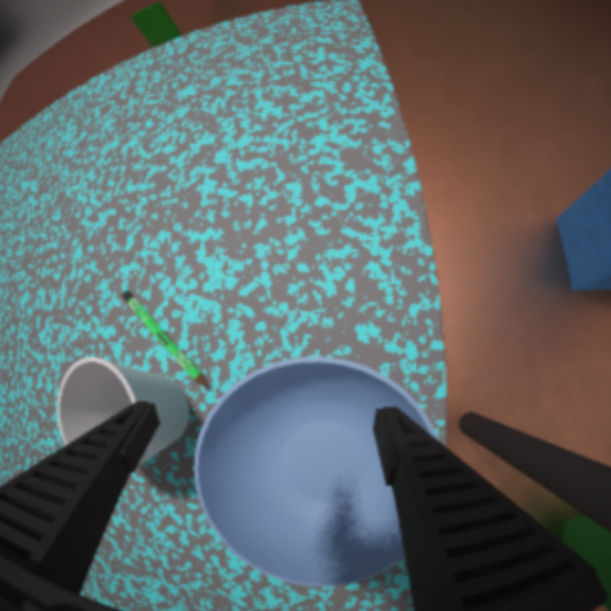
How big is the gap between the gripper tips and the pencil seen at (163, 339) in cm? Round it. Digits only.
23
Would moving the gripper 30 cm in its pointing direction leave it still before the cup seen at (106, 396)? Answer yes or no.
No.
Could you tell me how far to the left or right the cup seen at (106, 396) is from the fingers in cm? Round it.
left 16
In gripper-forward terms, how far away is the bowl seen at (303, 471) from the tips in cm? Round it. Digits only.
12
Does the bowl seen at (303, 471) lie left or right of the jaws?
right
